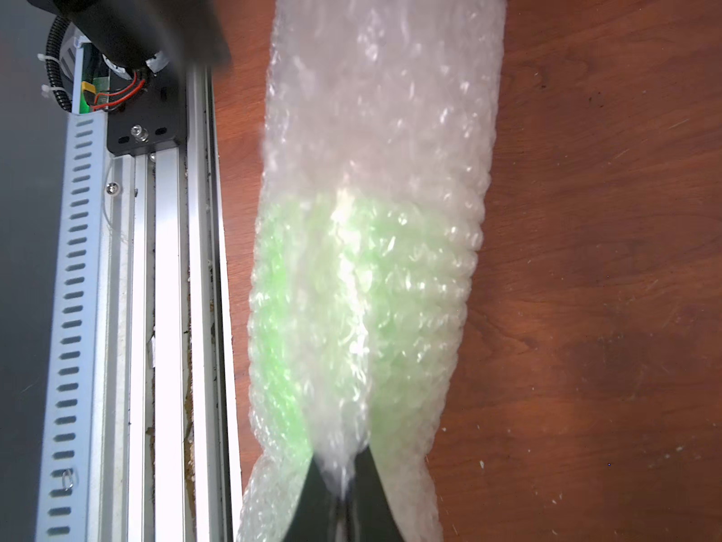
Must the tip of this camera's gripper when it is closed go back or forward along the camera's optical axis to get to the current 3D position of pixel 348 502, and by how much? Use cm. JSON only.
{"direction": "back", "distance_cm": 2.6}

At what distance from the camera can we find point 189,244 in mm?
235

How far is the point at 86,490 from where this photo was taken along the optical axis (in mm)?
205

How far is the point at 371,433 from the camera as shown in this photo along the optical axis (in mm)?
84

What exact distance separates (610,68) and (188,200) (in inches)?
13.08

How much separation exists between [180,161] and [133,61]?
98mm

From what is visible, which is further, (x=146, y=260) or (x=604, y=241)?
(x=146, y=260)

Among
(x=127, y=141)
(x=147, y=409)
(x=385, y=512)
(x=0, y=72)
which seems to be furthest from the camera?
(x=0, y=72)

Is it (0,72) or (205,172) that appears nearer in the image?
(205,172)

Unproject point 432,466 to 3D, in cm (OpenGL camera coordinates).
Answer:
(4.3, -11.2, -19.1)

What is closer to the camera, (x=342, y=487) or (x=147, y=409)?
(x=342, y=487)

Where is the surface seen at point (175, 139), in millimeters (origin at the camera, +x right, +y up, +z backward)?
(-158, 105, -248)

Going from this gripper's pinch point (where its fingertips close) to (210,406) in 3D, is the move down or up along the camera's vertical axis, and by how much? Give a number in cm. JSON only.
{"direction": "down", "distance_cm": 4.1}

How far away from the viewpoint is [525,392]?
0.636 feet

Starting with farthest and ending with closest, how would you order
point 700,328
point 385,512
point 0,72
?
point 0,72 → point 700,328 → point 385,512

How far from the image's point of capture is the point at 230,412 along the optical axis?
209 mm

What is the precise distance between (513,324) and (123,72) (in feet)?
1.219

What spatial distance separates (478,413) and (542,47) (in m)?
0.250

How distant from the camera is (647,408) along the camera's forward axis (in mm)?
188

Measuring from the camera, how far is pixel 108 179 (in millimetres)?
248

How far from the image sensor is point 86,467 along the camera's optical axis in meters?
0.208

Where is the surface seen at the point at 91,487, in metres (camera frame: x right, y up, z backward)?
(-0.191, -0.143, -0.206)

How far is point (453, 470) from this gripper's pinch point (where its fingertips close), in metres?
0.129

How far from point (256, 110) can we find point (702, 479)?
0.365 m

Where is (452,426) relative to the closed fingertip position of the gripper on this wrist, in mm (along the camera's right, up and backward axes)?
(61, -41, -98)

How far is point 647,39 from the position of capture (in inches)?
8.98

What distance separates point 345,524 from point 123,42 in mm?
352
